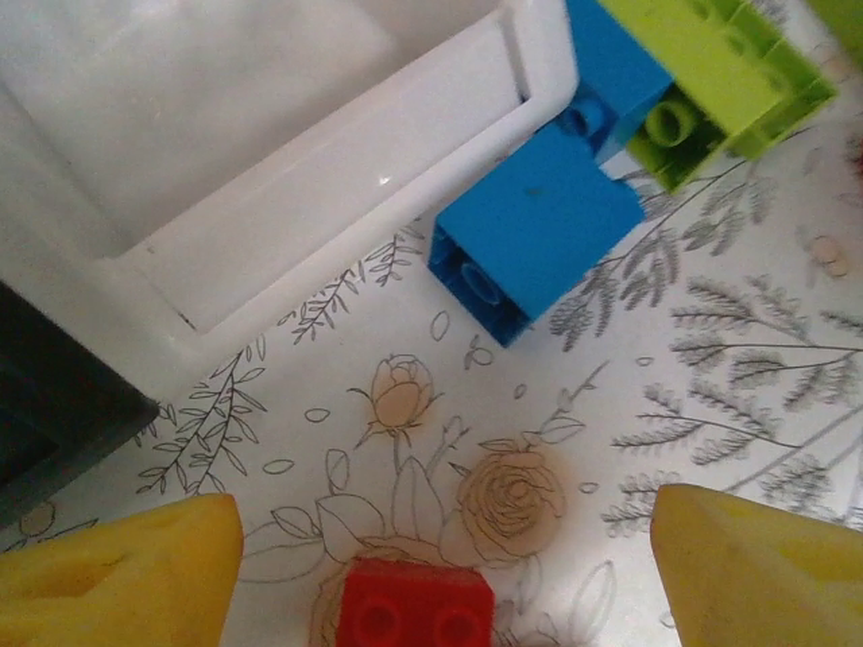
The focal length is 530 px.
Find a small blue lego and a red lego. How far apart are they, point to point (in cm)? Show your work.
Small blue lego: pixel (519, 239), depth ≈ 11.6 cm
Red lego: pixel (397, 603), depth ≈ 10.6 cm
Offset across the image ≈ 8.0 cm
Depth offset = 11.6 - 10.6 = 1.0 cm
Distance = √(offset across the image² + depth offset²) = √(8.0² + 1.0²) = 8.1 cm
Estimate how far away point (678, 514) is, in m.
0.084
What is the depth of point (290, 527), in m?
0.127
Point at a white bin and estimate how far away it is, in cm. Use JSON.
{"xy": [205, 154], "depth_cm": 14.7}
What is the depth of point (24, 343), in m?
0.092
